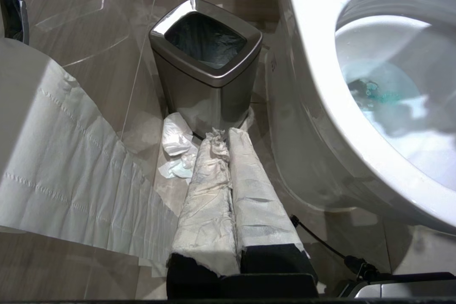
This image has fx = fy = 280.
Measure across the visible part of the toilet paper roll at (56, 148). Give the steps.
Real size ≈ 9.5 cm
Edges: (40, 233), (71, 76)
Size in pixels = √((71 − 40)² + (233 − 76)²) = 160 px
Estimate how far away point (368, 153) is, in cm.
33.2
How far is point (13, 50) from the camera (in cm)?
14.9
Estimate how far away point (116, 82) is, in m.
0.47
